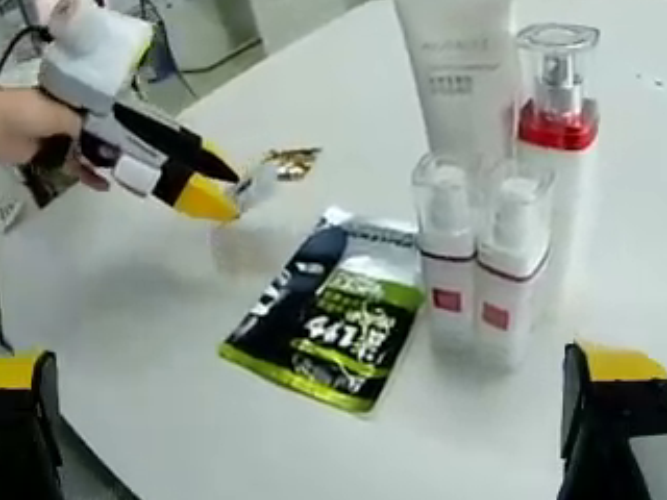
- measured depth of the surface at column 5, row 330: 34.4 cm
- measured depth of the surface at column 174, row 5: 315.0 cm
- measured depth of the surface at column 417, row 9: 18.6 cm
